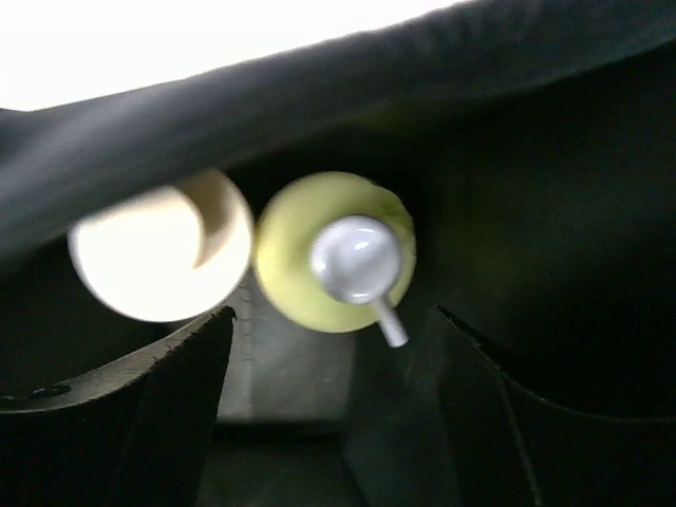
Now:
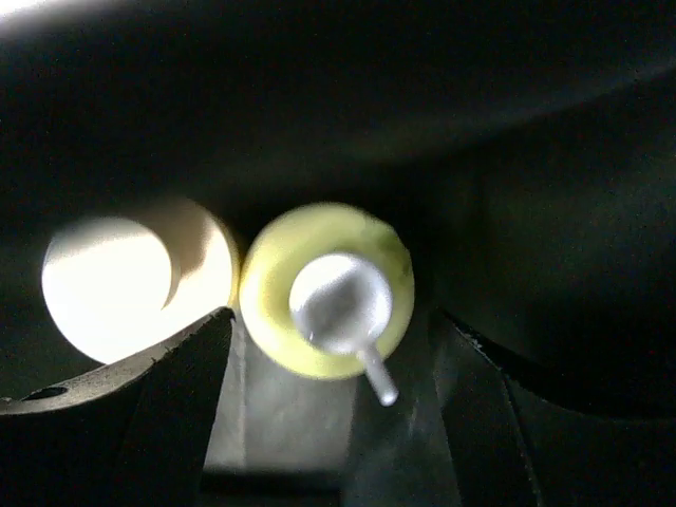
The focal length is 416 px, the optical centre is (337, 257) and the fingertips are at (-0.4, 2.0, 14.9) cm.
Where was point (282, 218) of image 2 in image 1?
[296, 186]
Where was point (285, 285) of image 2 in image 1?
[303, 245]
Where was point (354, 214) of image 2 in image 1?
[363, 182]
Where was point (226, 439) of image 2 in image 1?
[234, 394]
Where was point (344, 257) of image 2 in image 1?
[362, 218]
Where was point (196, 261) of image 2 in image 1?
[222, 224]
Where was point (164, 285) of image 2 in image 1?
[192, 247]
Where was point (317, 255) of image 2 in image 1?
[333, 217]
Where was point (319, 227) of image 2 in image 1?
[332, 192]
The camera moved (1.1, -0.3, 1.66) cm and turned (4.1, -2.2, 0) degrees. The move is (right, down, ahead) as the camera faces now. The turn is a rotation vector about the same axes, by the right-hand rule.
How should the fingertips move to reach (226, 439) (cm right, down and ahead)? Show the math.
Same point in image 1: (234, 394)
Lens distortion: small
With the camera's turn undone = (234, 394) rotated by (-4.1, 2.2, 0) degrees = (248, 426)
Shift in x = 248 - 226 = 22 px
Pixels from centre = 248 - 337 = -89 px
Depth = (focal length * move right - pixels from centre * move ahead) / shift = (416 * 1.1 - (-89) * 1.66) / 22 = (457.6 - (-147.74)) / 22 = 605.34 / 22 = 27.5 cm
Right of the camera ~ -7.4 cm
Down from the camera ~ 12.2 cm
From the fingertips = (right, down, depth) - fingertips = (-7.4, 12.2, 27.5) - (-0.4, 2.0, 14.9) = (-7.0, 10.2, 12.6) cm
If I closed now, would that point be between the fingertips? no
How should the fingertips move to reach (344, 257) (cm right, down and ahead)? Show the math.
Same point in image 1: (362, 218)
Lens distortion: small
With the camera's turn undone = (362, 218) rotated by (-4.1, 2.2, 0) degrees = (378, 248)
Shift in x = 378 - 344 = 34 px
Pixels from centre = 378 - 337 = 41 px
Depth = (focal length * move right - pixels from centre * move ahead) / shift = (416 * 1.1 - 41 * 1.66) / 34 = (457.6 - 68.06) / 34 = 389.54 / 34 = 11.5 cm
Right of the camera = (x - centre x) * depth / focal length = (344 - 337) * 11.5 / 416 = 0.2 cm
Down from the camera = (y - centre y) * depth / focal length = (257 - 257) * 11.5 / 416 = 0.0 cm
From the fingertips = (right, down, depth) - fingertips = (0.2, 0.0, 11.5) - (-0.4, 2.0, 14.9) = (0.6, -2.0, -3.4) cm
If I closed now, would that point be between the fingertips? no
